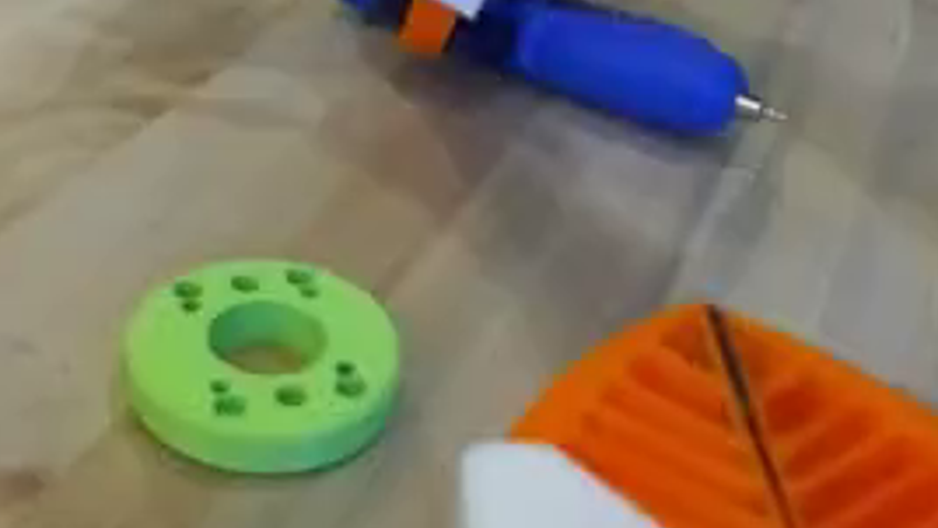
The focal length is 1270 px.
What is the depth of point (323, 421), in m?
0.384
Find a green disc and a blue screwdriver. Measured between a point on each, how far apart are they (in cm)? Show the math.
Green disc: at (260, 340), depth: about 42.9 cm
Blue screwdriver: at (628, 64), depth: about 56.7 cm
Difference across the image: about 19.0 cm
Depth difference = 56.7 - 42.9 = 13.8 cm
Total distance = sqrt(difference across the image^2 + depth difference^2) = sqrt(19.0^2 + 13.8^2) = 23.5 cm
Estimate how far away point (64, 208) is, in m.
0.487
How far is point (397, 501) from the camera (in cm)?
38.7
